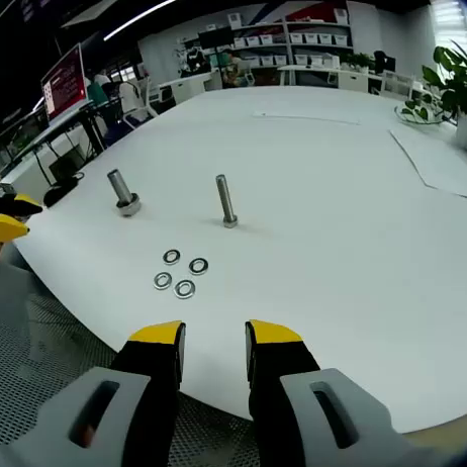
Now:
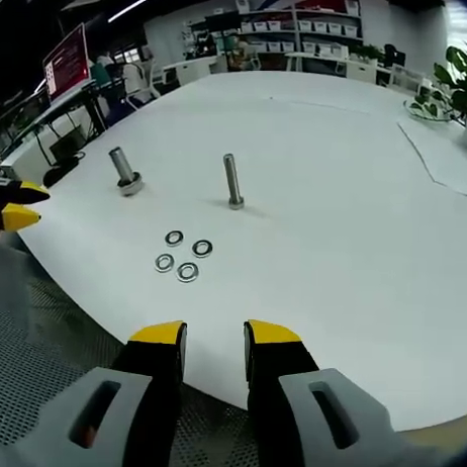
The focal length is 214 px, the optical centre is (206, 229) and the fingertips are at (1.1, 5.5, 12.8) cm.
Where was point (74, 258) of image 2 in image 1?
[74, 276]
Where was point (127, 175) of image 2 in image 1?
[125, 196]
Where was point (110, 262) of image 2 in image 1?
[110, 280]
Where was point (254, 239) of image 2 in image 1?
[248, 254]
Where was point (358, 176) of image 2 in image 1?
[350, 187]
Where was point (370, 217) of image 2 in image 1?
[362, 227]
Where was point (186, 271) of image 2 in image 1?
[183, 288]
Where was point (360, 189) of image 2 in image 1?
[352, 200]
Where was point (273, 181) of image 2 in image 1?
[266, 198]
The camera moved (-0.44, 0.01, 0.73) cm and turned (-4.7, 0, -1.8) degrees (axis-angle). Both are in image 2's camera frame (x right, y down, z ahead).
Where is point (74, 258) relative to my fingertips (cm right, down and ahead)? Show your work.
Match in image 1: (74, 276)
Lens distortion: too large to triangulate
Depth by eye ≈ 23.1 cm
Right of the camera ≈ -16.7 cm
Down from the camera ≈ 3.6 cm
Offset = (right, down, depth) − fingertips = (-16.7, 3.6, 23.1) − (1.1, 5.5, 12.8) = (-17.8, -1.9, 10.3) cm
Between the fingers? no
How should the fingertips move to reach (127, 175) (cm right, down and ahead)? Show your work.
Match in image 1: (125, 196)
Lens distortion: small
With the camera's turn undone = (125, 196) rotated by (4.7, 0, 1.8) degrees = (125, 175)
Shift in x = 125 − 127 = -2 px, too small to triangulate
Depth by eye ≈ 27.3 cm
Right of the camera ≈ -10.8 cm
Down from the camera ≈ -7.5 cm
Offset = (right, down, depth) − fingertips = (-10.8, -7.5, 27.3) − (1.1, 5.5, 12.8) = (-11.9, -13.0, 14.5) cm
Between the fingers? no
